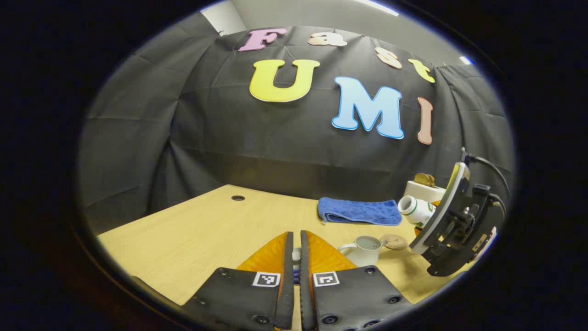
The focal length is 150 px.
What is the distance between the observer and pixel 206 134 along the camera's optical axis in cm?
65.3

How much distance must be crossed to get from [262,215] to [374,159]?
1.911 feet

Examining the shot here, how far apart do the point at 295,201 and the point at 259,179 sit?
22.6cm

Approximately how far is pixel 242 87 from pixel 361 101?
623mm

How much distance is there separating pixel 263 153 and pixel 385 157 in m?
0.611

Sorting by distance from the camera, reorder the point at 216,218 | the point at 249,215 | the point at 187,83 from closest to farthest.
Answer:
the point at 216,218, the point at 249,215, the point at 187,83

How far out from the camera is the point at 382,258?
0.244 m

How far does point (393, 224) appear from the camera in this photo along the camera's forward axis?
0.423m

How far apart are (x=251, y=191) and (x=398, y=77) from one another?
3.907 feet

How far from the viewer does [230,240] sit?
286mm

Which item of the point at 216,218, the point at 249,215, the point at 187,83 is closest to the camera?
the point at 216,218

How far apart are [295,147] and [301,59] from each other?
1.994 ft

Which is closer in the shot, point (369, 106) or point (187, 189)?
point (369, 106)

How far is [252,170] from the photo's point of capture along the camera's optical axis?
28.13 inches

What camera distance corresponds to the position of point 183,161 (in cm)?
66.3

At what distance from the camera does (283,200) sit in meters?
0.647

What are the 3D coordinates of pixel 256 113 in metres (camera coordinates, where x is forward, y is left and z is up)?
(0.647, 0.183, 0.297)

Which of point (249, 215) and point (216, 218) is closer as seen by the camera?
point (216, 218)

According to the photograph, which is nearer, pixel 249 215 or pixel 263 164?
pixel 249 215

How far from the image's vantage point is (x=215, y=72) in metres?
0.594

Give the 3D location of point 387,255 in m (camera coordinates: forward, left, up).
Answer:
(0.252, -0.243, -0.260)

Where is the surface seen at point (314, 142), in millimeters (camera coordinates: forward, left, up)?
(665, -94, 129)

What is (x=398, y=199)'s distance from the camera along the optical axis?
64.3 centimetres
